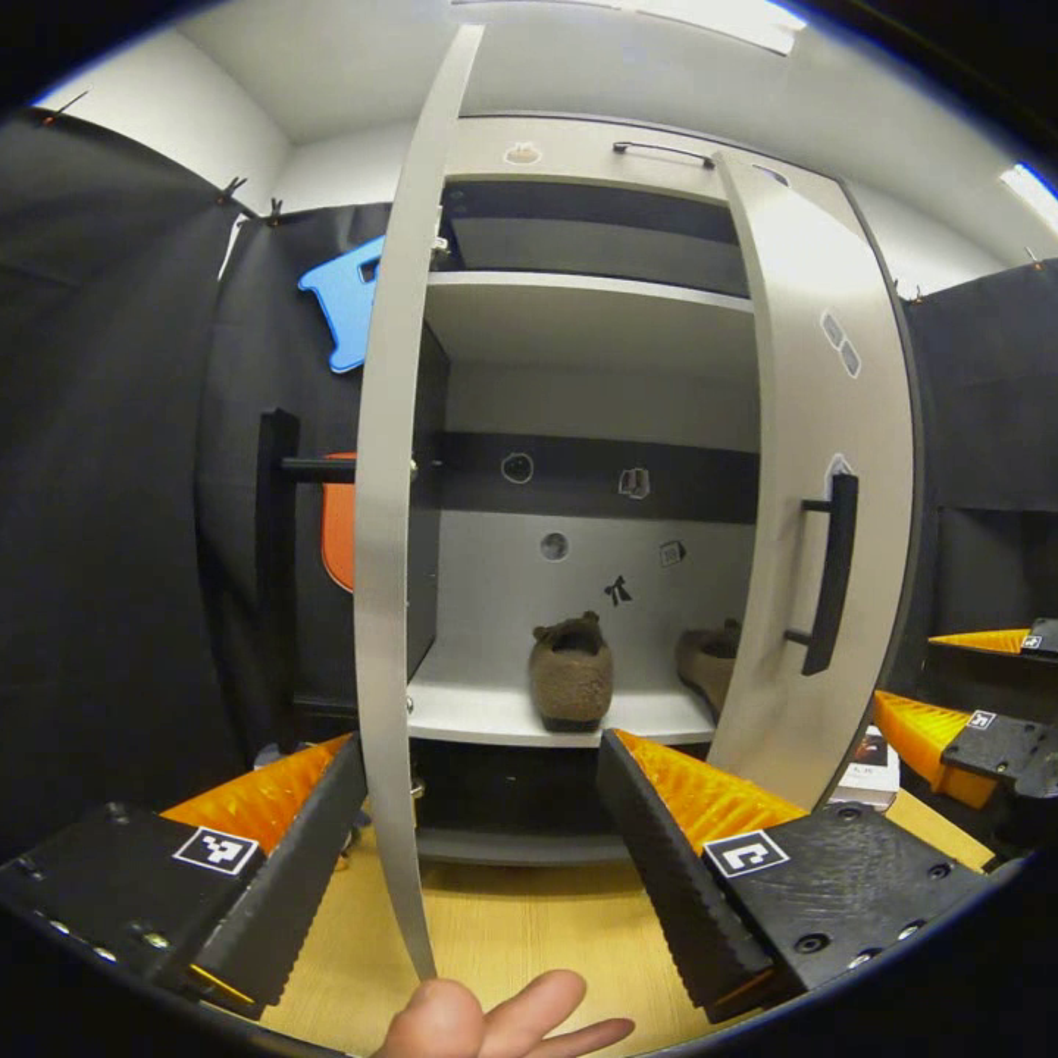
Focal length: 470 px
Q: Any idea how wide the brown fuzzy shoe at pixel (560, 685) is? Report lengths in centimetres.
A: 8.1 centimeters
Q: Tell me the distance from the viewpoint to the brown fuzzy shoe at pixel (560, 685). Report lengths in centimetres.
A: 42.0 centimeters
